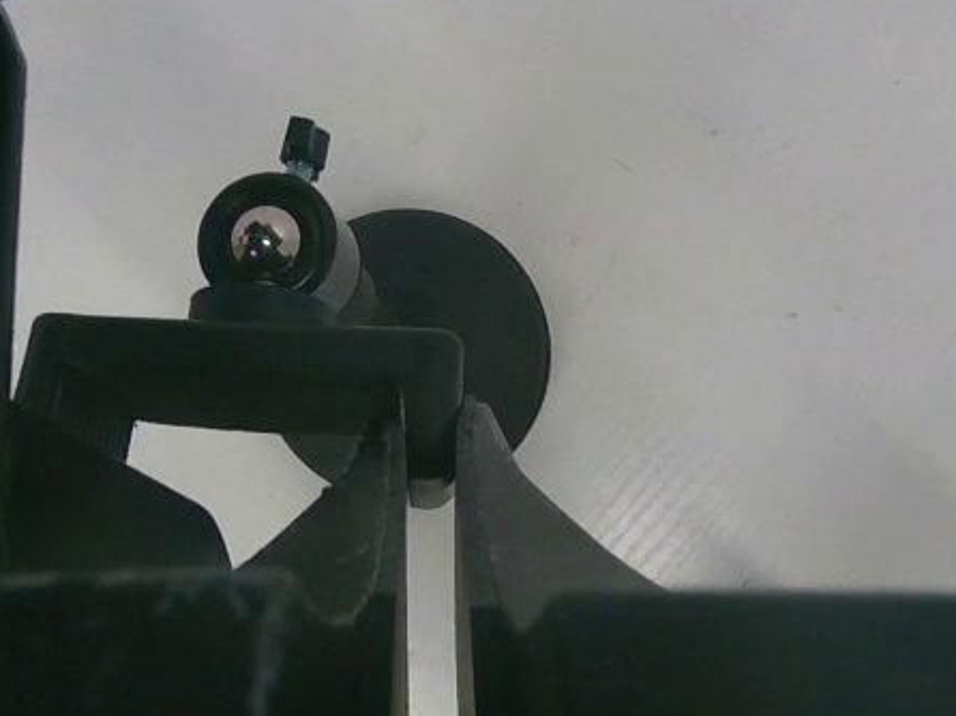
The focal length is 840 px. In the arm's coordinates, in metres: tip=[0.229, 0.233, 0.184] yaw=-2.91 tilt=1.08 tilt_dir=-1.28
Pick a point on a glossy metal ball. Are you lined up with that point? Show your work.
Glossy metal ball: pixel (264, 241)
Where the gripper would land if lowered straight down: (493, 459)
Gap right in the image ≈ -0.033 m
Gap up in the image ≈ 0.037 m
Image right, in the arm's axes = (cos(yaw), sin(yaw)) = (cos(-2.91), sin(-2.91)) = (-0.973, -0.230)
Image up, in the arm's axes = (-sin(yaw), cos(yaw)) = (0.230, -0.973)
Move = gap right * image right + gap up * image up = -0.033 * (-0.973, -0.230) + 0.037 * (0.230, -0.973) = (0.041, -0.028) m
Goal = tip + move = (0.229, 0.233) + (0.041, -0.028) = (0.270, 0.205) m
Distance to move = sqrt(0.041^2 + (-0.028)^2) = 0.050 m
Lined up (within 0.02 m)? 0.050 >= 0.02, so no
